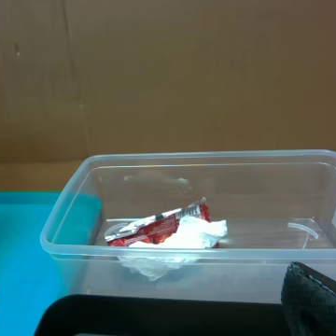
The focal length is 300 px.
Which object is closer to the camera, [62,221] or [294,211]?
[62,221]

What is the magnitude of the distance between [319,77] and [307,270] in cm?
57.1

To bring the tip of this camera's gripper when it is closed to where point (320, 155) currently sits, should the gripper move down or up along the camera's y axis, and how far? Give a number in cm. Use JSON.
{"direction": "up", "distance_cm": 5.0}

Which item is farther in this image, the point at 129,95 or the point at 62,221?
the point at 129,95

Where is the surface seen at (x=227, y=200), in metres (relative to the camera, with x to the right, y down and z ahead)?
(0.079, 0.043, 0.420)

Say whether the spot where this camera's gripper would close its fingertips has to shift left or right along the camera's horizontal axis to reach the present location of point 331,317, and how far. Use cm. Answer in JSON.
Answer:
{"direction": "right", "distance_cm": 4.9}

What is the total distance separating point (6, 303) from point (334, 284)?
12.84 inches

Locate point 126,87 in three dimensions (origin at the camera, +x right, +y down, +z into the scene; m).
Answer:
(-0.080, -0.154, 0.571)

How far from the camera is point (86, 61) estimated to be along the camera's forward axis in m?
0.547

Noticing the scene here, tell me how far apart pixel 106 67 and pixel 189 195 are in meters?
0.298

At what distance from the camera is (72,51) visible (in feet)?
1.764

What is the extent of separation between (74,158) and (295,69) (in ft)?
1.517

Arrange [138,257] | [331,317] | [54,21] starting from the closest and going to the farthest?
[331,317] → [138,257] → [54,21]

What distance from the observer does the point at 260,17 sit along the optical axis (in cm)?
52.4

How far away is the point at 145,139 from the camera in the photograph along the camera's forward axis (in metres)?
0.622

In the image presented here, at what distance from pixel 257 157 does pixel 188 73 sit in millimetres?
243

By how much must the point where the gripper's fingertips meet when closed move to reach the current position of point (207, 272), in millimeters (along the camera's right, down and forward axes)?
(42, 51, 159)

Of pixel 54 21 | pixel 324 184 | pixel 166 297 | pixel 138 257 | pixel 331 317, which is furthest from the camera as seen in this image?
pixel 54 21

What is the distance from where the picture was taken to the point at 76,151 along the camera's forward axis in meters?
0.631

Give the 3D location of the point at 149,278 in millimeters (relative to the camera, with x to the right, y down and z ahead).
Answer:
(-16, 95, 261)

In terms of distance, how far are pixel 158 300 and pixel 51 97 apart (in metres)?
0.464

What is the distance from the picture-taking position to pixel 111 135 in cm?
61.4

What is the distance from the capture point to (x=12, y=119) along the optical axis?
59.3 centimetres

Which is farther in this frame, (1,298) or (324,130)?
(324,130)

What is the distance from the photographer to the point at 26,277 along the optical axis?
33.2 cm

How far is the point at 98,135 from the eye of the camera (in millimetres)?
615

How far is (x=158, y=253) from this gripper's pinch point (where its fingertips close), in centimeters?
14.9
